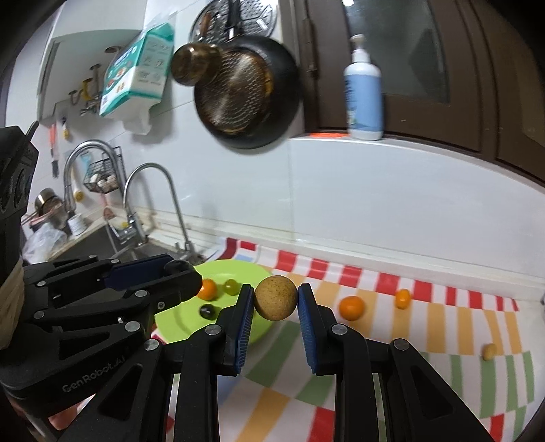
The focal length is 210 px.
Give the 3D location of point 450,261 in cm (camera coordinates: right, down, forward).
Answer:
(33.2, 5.2, 29.4)

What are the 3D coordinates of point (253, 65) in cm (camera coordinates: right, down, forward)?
(-3.4, -26.4, 24.7)

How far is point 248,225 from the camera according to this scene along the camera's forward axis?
47.3 centimetres

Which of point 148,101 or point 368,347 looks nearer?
point 368,347

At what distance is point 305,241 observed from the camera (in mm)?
424

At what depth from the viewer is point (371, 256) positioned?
36.6cm

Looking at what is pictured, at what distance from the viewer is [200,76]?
0.869 ft

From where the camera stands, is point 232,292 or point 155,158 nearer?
point 232,292

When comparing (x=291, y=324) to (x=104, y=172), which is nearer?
(x=291, y=324)

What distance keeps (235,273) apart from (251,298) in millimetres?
302

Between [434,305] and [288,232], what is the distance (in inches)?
12.93

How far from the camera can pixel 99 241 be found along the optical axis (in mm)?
655

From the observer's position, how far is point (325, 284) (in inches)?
14.75

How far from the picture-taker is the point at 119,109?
1.102 feet

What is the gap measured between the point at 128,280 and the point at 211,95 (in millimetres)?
337

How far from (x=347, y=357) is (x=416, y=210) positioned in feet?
1.072

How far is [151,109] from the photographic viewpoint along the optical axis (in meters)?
0.429
